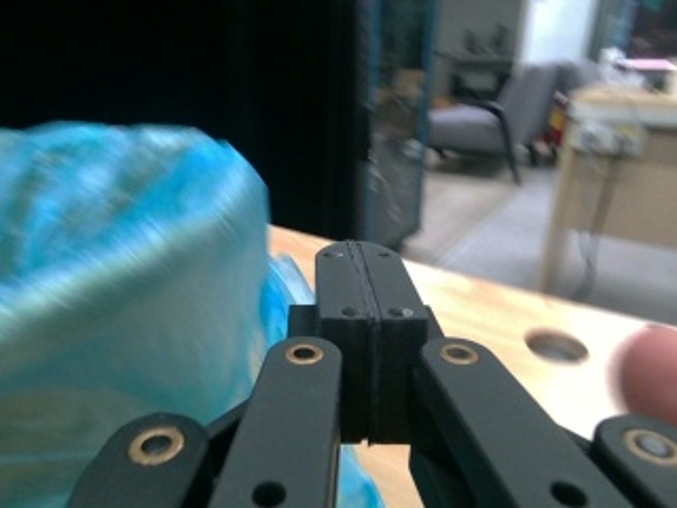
Which is more close to camera, the spot at pixel <599, 299> or the spot at pixel <584, 189>? Answer: spot at pixel <584, 189>
Between the spot at pixel <599, 299> and the spot at pixel <498, 115>, what's the distance? [m] Answer: 1.75
Report the depth value at the spot at pixel <479, 212>. [m] Answer: 2.70
how far away is the spot at pixel <398, 250> from the camera in this shot
[m] Answer: 2.20
How far does the camera sit from the spot at pixel <637, 49>? [m] Answer: 1.61
please estimate depth for the spot at pixel <360, 125>
[m] Answer: 1.52
